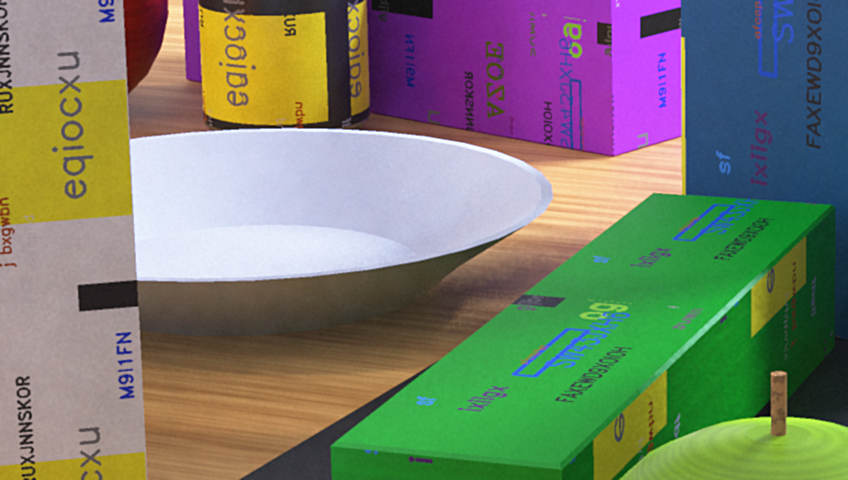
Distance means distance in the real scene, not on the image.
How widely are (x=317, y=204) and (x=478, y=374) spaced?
0.857 ft

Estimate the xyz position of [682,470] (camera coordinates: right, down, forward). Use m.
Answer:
(0.041, 0.037, 0.515)

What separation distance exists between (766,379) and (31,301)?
23.2 cm

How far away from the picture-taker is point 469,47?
1.02 metres

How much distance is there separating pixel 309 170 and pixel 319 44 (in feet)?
0.31

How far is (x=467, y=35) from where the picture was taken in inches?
39.97

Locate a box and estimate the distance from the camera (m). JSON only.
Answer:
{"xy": [620, 349], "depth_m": 0.664}

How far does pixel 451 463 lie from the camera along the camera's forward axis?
60.3 cm

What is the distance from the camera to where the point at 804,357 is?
2.484 feet

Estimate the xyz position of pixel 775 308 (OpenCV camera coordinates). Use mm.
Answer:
(80, 15, 729)

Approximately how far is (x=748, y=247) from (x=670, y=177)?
0.22 meters

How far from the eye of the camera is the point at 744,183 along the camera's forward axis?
80.7cm

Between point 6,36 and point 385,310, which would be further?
point 385,310

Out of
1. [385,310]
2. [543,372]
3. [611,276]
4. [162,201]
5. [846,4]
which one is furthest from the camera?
[162,201]

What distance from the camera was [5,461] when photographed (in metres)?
0.55

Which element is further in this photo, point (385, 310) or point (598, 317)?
point (385, 310)

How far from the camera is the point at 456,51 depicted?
3.346 feet

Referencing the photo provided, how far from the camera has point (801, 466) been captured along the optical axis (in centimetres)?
50.9
